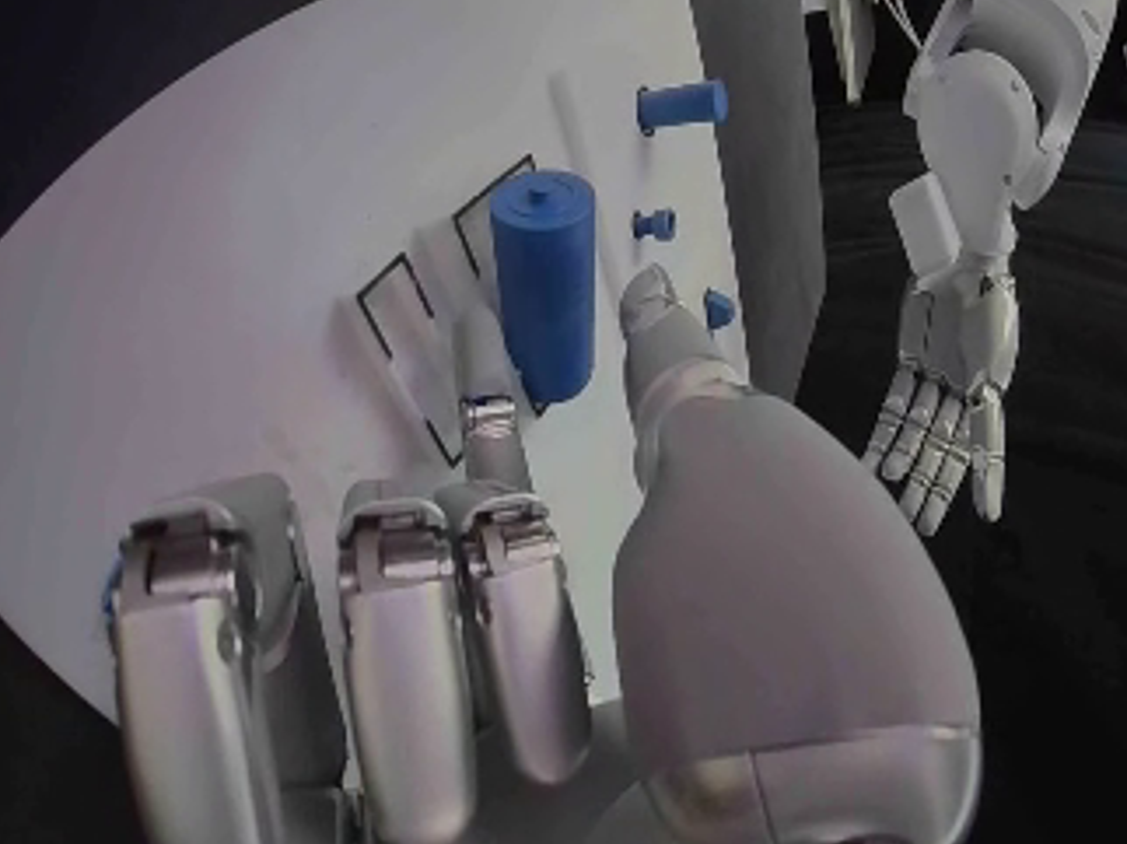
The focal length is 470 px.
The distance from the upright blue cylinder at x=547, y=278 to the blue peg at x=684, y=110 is 12.5 cm.
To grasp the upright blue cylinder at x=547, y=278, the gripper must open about 3.0 cm.
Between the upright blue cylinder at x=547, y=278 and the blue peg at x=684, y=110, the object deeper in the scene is the blue peg.
